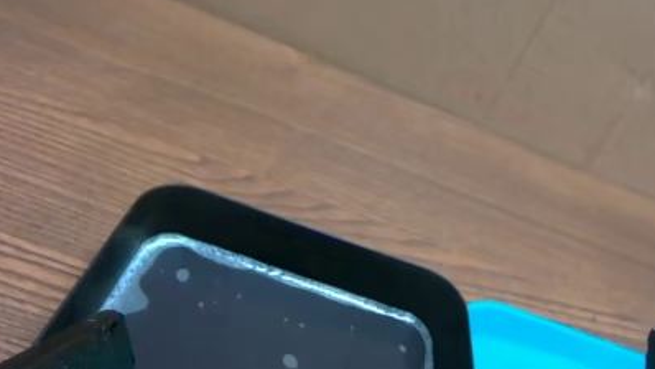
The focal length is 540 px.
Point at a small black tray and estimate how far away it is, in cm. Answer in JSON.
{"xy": [237, 272], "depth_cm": 30.0}
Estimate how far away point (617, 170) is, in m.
0.669
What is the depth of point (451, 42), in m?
0.599
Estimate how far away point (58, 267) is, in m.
0.266
